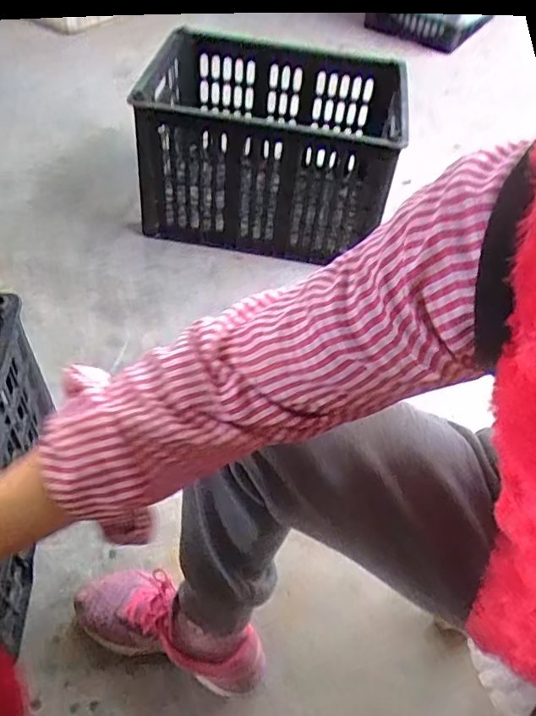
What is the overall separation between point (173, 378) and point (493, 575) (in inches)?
11.40

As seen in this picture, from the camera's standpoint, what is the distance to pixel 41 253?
111.4cm

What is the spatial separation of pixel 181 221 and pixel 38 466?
0.94m

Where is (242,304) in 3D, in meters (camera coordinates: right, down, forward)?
(-0.015, -0.032, 0.339)

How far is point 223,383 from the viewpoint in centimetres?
32.2

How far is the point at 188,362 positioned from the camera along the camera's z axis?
0.33 m

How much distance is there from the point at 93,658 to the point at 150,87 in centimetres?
94.2

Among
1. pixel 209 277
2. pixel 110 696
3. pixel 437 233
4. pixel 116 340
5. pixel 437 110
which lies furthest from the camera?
pixel 437 110

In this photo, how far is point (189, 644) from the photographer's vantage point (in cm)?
63.1

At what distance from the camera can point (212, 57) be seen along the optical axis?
1.25m

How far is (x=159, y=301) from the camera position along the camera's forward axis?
1094 mm

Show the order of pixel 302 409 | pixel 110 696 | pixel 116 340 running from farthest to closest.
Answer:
pixel 116 340 → pixel 110 696 → pixel 302 409

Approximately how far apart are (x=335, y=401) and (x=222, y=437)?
71 millimetres

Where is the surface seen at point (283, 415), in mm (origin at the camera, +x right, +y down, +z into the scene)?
(9, 32, 315)

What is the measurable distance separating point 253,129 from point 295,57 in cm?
16.8

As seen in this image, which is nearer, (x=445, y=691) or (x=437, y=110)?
(x=445, y=691)

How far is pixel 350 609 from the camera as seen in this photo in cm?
75.3

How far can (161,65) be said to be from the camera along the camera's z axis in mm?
1097

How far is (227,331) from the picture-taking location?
13.12 inches

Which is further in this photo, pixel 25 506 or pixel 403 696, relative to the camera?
pixel 403 696

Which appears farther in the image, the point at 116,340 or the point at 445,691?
the point at 116,340

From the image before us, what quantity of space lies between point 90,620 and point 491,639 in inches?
18.97

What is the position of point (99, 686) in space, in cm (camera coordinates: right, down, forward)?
(-19.6, 38.2, 66.5)
